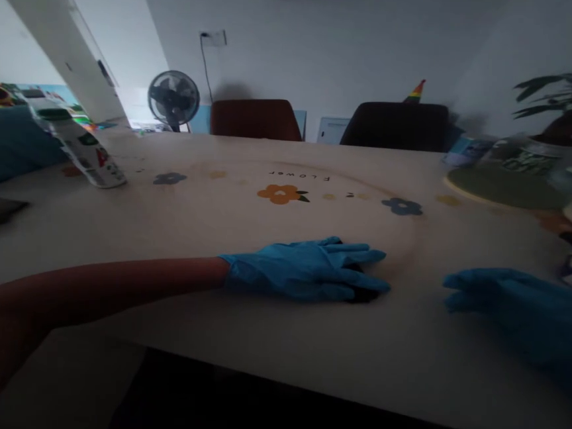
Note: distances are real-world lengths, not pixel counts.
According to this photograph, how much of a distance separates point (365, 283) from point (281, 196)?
27.3 centimetres

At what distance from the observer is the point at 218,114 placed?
0.86 metres

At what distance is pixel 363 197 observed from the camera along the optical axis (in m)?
0.46

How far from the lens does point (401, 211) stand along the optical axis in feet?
1.38

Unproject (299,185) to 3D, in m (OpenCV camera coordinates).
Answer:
(0.032, -0.093, 0.492)

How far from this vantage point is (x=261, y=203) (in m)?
0.43

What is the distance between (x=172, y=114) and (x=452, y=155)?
1.70m

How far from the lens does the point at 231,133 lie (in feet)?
2.90

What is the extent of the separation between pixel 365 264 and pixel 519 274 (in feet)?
0.48

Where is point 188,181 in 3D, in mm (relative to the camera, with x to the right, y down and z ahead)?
(-241, -109, 496)

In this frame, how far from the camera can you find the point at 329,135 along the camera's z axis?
5.306 feet

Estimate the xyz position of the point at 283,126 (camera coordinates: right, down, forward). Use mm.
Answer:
(-15, -543, 942)

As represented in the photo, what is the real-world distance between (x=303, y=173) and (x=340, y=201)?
0.17 metres

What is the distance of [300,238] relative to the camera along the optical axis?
12.92 inches

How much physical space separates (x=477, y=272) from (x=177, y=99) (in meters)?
1.82

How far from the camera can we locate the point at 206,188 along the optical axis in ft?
1.54

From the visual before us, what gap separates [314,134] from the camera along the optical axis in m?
1.61
